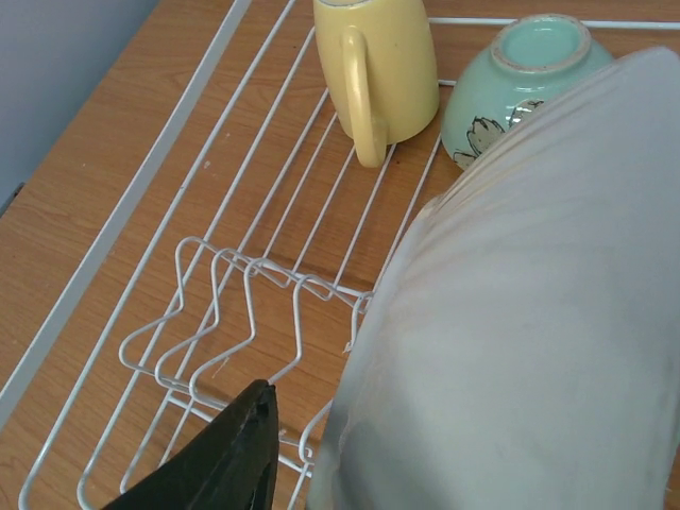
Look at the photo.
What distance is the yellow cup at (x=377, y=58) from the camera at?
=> The camera is 253 mm from the yellow cup at (x=377, y=58).
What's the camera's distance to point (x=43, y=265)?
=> It's roughly 397 mm from the lens.
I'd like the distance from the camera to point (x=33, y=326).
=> 369 mm or so.
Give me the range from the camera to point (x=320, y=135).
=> It's 353 mm away.
